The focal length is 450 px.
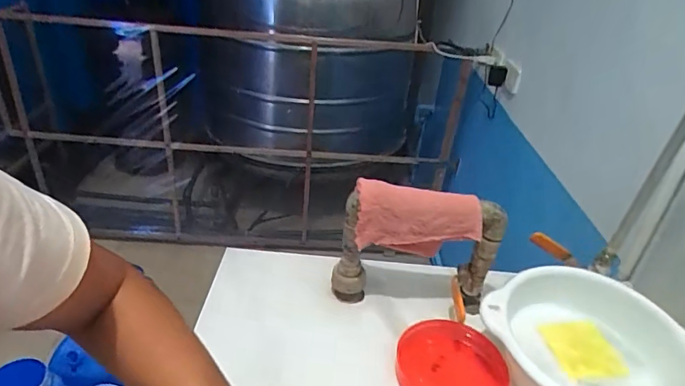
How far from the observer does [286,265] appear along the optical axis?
0.671 metres

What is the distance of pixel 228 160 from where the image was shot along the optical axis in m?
1.938

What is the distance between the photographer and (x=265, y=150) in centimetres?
187.8

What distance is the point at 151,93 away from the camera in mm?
1736

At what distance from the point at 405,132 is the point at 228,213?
93.4 centimetres

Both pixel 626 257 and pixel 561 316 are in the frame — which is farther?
pixel 626 257

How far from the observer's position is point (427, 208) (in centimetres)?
54.5

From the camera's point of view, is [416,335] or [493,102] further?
[493,102]

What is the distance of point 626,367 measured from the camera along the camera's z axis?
530 mm

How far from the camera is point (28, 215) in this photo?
252mm

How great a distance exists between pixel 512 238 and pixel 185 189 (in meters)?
1.511

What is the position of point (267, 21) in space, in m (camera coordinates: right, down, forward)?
(-0.299, -0.685, 1.810)

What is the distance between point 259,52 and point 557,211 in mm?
1365

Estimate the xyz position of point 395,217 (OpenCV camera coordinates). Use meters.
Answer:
(0.063, 0.029, 0.542)

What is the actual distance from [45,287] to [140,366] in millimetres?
117

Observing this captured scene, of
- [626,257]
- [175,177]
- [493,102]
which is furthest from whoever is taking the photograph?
[175,177]

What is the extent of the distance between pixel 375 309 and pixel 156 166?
1584mm

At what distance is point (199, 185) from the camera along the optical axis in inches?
81.29

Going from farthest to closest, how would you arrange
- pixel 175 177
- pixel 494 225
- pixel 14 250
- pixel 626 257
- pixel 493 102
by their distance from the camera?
pixel 175 177 → pixel 493 102 → pixel 626 257 → pixel 494 225 → pixel 14 250

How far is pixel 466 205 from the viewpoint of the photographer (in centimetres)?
54.1

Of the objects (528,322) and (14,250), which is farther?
(528,322)

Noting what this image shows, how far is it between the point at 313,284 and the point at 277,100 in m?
1.322

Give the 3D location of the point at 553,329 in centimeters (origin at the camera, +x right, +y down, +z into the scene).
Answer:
(25.5, 16.5, 54.8)
